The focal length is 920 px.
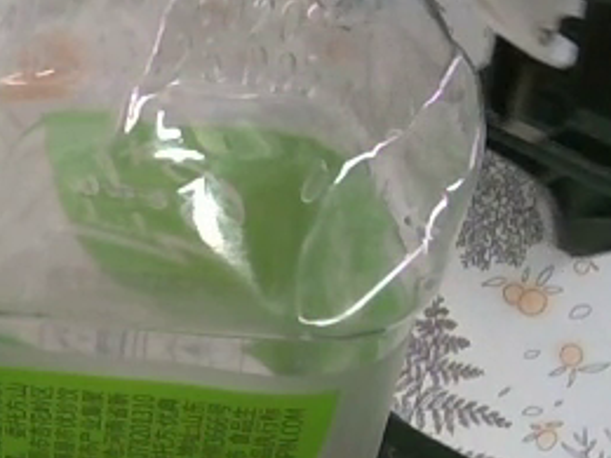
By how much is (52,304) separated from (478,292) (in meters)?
0.317

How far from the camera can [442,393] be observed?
0.365 m

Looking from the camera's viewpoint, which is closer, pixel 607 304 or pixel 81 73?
pixel 81 73

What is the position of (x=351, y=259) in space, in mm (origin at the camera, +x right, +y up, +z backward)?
(4, -3, -81)

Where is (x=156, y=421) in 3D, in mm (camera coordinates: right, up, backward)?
(-13, -17, -79)

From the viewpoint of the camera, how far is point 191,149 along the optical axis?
0.253 ft

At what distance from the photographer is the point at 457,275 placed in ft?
1.251

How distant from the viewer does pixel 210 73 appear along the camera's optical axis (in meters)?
0.079

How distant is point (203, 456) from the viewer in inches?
3.21

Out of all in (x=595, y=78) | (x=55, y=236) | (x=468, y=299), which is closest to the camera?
(x=55, y=236)

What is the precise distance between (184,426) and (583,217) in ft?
0.935

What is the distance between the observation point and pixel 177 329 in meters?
0.077

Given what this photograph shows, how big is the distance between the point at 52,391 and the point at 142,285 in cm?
1.3

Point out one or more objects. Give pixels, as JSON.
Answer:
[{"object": "green-labelled clear bottle", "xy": [153, 280]}]

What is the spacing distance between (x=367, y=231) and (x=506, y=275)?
1.016ft

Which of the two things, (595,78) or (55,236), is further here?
(595,78)

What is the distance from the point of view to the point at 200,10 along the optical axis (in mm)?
79

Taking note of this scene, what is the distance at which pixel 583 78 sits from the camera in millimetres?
272
